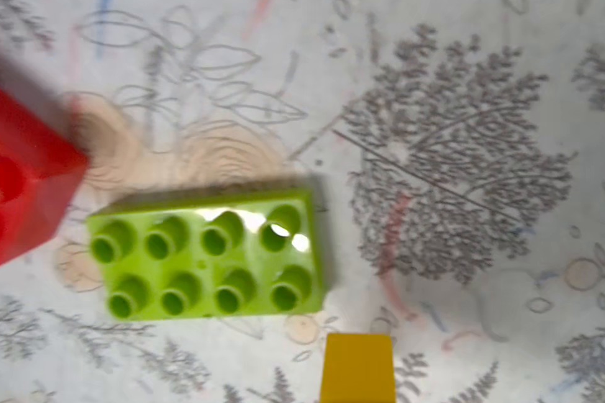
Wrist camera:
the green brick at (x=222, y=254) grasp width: 3 centimetres.
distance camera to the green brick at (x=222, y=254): 11 centimetres.
